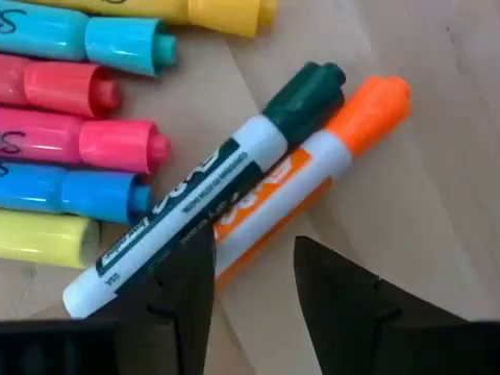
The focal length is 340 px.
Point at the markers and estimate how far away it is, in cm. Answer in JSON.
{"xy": [11, 135], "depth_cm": 11.2}
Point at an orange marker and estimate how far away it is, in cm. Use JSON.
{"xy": [305, 188], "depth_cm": 11.1}
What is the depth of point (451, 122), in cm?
12.9
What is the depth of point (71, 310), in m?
0.114
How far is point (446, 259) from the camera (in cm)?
13.1
